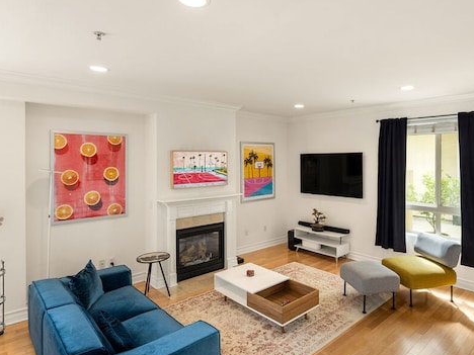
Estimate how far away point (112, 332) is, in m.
2.064
